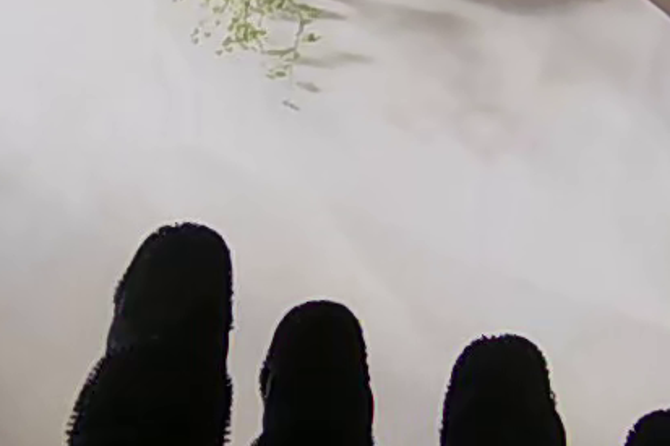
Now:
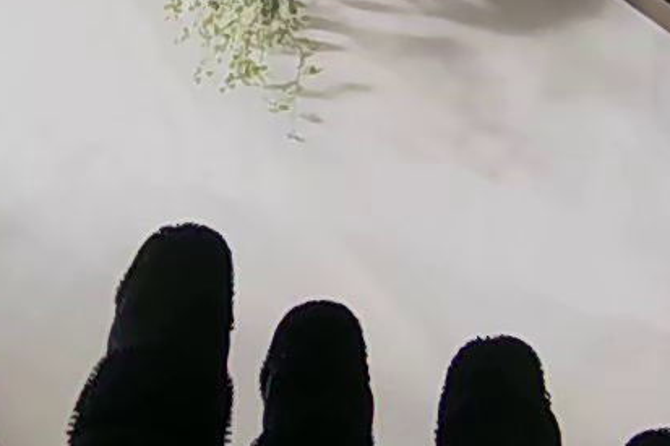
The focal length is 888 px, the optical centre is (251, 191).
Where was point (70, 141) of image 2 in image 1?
[64, 96]
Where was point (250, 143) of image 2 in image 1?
[245, 108]
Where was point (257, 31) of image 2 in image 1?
out of view
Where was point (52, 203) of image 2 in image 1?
[44, 158]
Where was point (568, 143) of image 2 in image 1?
[565, 127]
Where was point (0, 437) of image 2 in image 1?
out of view
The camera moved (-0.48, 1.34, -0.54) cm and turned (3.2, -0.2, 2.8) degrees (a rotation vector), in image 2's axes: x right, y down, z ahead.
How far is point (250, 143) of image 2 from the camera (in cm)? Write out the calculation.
In image 1: (245, 108)
Lens distortion: small
Corrected for the turn = (245, 108) rotated by (-3.2, 0.2, -2.8) degrees = (245, 158)
Shift in y = 158 - 143 = 15 px
Pixels from centre = 158 - 191 = -33 px
Depth = (focal length · move down - pixels from centre · move ahead) / shift = (888 · 1.34 - (-33) · (-0.54)) / 15 = (1189.92 - 17.82) / 15 = 1172.1 / 15 = 78.1 cm
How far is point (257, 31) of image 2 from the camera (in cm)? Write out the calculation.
In image 1: out of view, so can't triangulate
Depth by eye ≈ 81.7 cm
